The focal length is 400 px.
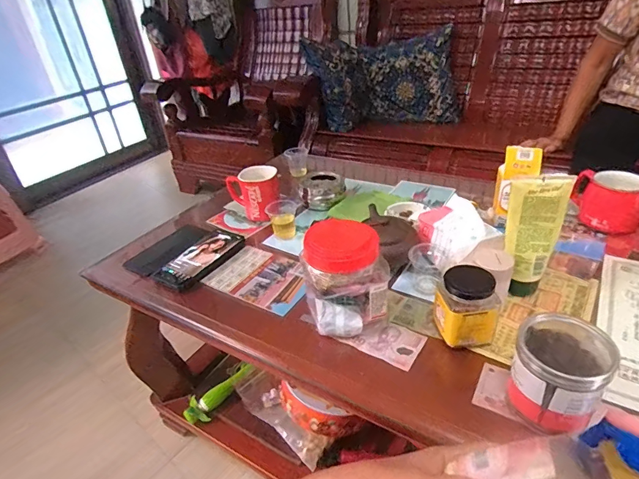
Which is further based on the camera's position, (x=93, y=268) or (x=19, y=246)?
(x=19, y=246)

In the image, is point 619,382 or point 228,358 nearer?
point 619,382

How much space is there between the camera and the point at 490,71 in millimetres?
1785

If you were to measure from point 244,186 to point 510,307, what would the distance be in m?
0.519

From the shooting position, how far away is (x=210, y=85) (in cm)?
250.5

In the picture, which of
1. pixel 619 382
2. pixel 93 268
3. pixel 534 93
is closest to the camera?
pixel 619 382

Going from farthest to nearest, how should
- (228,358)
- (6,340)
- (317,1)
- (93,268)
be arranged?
1. (317,1)
2. (6,340)
3. (228,358)
4. (93,268)

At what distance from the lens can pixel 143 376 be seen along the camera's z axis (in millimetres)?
905

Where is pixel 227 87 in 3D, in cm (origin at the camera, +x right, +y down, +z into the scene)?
(-59.1, -97.2, 258.3)

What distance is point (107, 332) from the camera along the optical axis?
4.414 feet

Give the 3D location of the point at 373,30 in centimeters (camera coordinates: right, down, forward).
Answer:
(26.6, -103.4, 200.0)

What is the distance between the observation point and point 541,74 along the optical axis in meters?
1.686

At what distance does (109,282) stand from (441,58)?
169.9cm

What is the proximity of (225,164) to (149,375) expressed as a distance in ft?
4.573

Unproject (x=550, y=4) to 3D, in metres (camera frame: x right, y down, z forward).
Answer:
(0.960, -0.977, 1.679)

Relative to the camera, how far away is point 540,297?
1.913ft

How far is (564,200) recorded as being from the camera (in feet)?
1.690

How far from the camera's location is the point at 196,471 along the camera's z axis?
944 mm

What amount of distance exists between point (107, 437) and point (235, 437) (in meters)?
0.400

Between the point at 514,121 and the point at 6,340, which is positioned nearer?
the point at 6,340

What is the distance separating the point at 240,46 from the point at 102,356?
6.972 feet

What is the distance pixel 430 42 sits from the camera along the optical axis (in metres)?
1.837

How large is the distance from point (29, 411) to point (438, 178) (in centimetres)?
128.6
